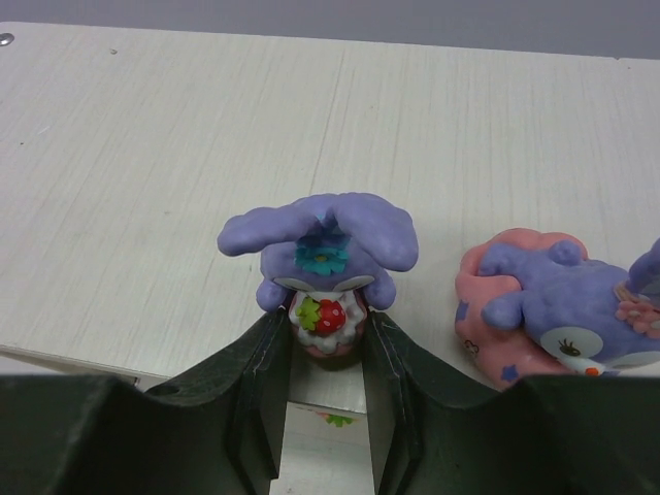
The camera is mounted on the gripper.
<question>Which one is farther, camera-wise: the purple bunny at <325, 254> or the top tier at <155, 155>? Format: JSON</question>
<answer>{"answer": "top tier"}</answer>
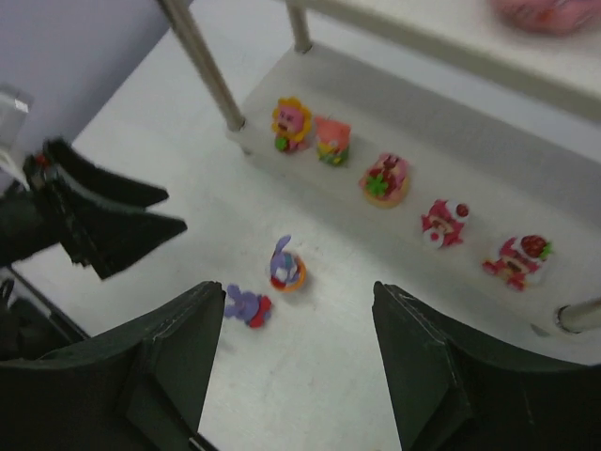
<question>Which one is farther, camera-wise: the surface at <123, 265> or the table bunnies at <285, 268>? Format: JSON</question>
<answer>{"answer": "table bunnies at <285, 268>"}</answer>
